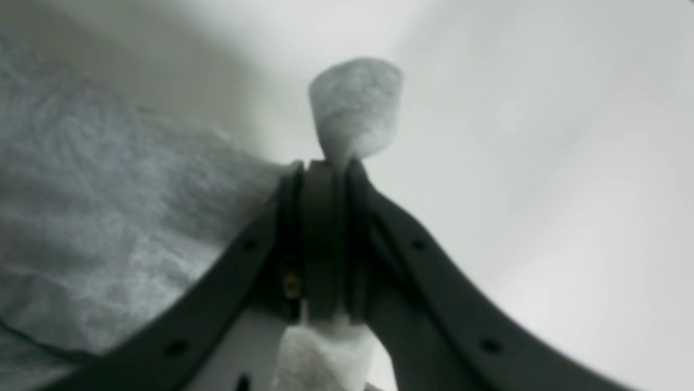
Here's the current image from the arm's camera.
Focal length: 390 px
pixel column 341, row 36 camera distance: 31 centimeters
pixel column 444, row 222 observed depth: 30 centimeters
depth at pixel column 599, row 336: 30 centimeters
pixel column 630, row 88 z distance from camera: 34 centimeters
